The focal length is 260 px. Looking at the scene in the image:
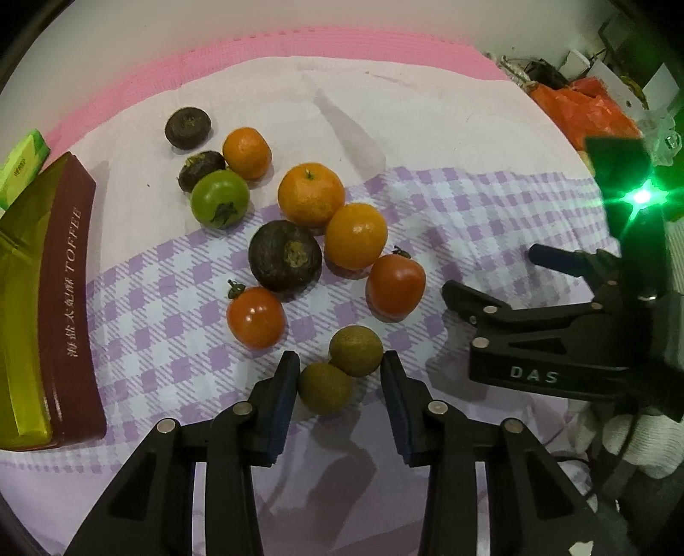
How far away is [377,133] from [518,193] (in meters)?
0.15

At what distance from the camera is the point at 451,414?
71 millimetres

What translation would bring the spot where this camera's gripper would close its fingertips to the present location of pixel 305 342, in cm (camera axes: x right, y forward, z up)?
(-1.8, 1.0, 0.7)

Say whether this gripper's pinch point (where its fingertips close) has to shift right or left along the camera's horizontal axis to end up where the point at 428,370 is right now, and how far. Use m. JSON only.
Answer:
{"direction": "right", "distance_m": 0.051}

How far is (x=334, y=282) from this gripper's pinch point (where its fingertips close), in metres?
0.05

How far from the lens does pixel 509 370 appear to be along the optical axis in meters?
0.09

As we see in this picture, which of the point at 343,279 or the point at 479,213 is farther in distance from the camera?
the point at 479,213

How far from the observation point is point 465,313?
0.13 metres

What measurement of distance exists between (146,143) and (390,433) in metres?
0.31

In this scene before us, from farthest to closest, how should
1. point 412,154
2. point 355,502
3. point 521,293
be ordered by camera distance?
point 412,154
point 521,293
point 355,502

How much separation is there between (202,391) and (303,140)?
19.1 centimetres

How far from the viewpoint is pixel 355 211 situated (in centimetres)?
13.5

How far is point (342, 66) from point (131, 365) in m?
0.36

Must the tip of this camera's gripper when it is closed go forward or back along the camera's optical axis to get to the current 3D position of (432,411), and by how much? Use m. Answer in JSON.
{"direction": "back", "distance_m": 0.057}

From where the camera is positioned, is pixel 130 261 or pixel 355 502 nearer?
pixel 355 502

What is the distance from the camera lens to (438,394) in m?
0.14

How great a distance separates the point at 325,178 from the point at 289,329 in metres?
0.09

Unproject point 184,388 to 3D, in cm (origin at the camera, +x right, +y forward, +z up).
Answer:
(-8.6, 12.1, -5.4)

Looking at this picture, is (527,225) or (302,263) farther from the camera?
(527,225)

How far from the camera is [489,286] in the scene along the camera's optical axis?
0.549 ft

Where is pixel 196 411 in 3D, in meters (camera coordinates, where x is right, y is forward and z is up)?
(-0.079, 0.118, -0.066)

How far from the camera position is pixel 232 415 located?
0.239 ft

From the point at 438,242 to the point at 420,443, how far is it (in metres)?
0.13

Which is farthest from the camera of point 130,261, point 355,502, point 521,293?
point 521,293

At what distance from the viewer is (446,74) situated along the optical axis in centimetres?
27.7

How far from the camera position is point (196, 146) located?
17.4 centimetres

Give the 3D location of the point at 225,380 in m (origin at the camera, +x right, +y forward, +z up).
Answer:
(-0.062, 0.127, -0.048)
